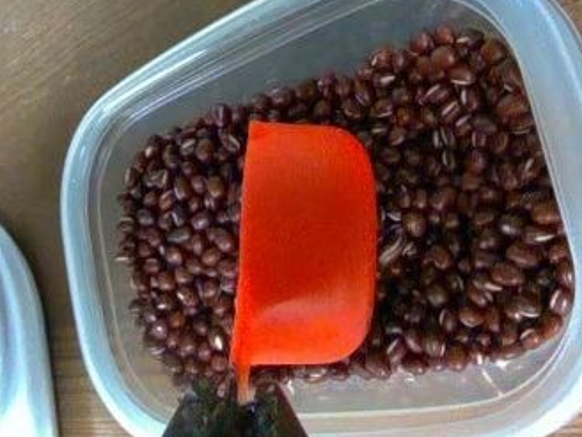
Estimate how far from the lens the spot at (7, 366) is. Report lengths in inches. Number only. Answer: 12.1
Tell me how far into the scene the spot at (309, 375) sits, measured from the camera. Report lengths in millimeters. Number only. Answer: 177
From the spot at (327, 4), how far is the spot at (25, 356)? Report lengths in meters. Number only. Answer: 0.259
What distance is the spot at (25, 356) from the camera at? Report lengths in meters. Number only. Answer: 0.306
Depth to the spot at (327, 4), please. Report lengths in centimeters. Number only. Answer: 14.2
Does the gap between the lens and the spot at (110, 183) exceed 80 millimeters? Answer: yes
